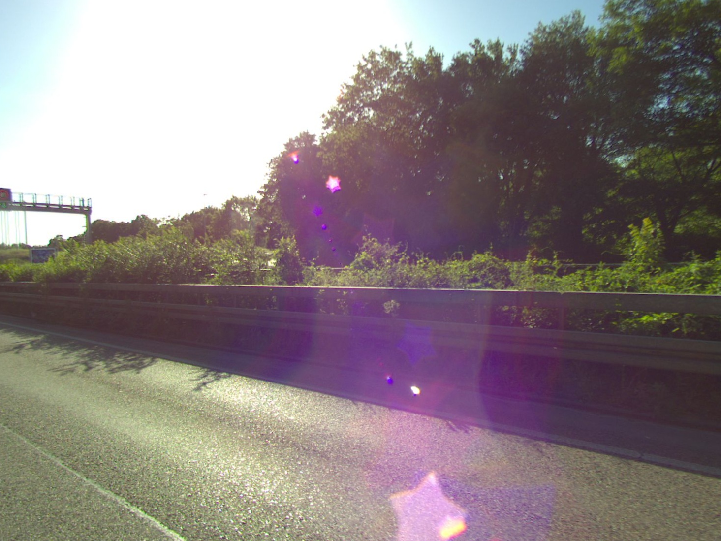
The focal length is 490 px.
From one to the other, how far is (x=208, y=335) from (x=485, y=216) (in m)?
24.6

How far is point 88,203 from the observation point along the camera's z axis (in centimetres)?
5587

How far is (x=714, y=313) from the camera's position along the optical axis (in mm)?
4865

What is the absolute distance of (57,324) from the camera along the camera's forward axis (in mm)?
14236

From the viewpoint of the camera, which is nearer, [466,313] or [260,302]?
[466,313]

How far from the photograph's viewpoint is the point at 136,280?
39.8 feet

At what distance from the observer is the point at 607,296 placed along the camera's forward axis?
5.44 meters

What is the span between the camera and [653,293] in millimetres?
5982

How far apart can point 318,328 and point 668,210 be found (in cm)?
2191

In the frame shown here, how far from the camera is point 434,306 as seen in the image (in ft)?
24.5

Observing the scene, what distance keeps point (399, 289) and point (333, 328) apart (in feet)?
3.97

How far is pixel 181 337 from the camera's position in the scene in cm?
1030

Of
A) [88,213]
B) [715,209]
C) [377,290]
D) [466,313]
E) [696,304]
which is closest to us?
[696,304]

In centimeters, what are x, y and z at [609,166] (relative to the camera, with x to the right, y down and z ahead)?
(1141, -466, 2312)

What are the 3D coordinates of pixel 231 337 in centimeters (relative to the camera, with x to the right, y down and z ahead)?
(-254, 128, 955)

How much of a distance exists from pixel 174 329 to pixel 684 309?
360 inches

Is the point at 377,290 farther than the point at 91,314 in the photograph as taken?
No

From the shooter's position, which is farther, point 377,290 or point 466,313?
point 377,290

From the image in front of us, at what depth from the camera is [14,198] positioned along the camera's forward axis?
162ft

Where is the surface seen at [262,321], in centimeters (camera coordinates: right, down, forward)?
(-177, 90, 877)

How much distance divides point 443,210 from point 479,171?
19.8ft

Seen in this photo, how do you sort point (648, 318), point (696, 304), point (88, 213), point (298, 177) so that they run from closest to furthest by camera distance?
point (696, 304), point (648, 318), point (298, 177), point (88, 213)

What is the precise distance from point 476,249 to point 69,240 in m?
22.6
